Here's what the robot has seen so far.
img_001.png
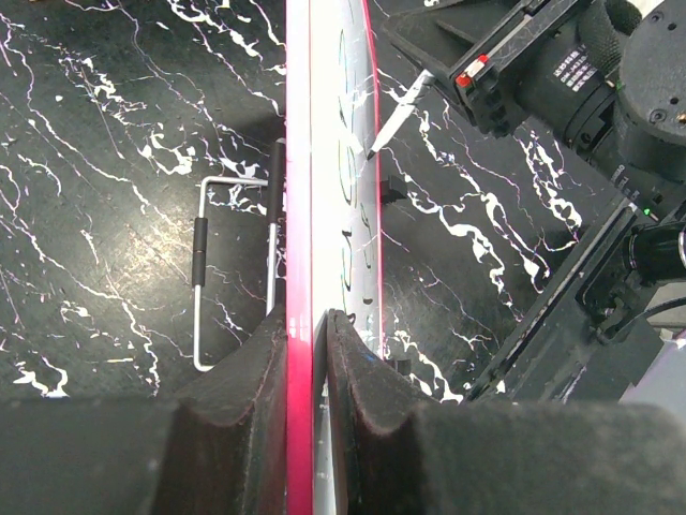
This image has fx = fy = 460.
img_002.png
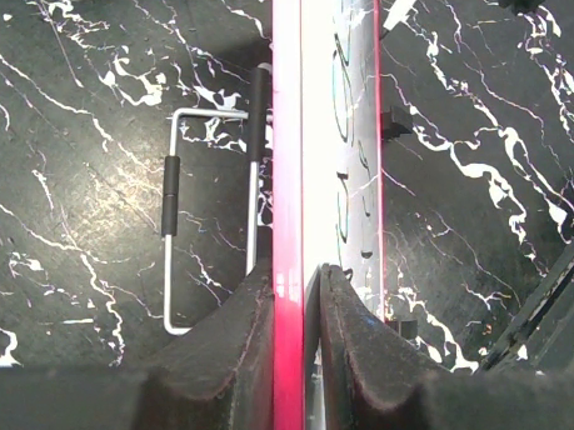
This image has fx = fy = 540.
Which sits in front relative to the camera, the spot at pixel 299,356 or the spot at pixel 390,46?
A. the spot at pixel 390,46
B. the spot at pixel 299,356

B

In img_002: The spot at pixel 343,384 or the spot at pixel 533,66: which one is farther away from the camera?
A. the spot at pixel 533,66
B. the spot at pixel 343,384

A

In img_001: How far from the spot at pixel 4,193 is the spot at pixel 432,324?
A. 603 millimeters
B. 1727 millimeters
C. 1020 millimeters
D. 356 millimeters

D

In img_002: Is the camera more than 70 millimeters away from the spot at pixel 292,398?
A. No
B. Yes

B

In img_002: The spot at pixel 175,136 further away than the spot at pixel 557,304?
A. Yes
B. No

B

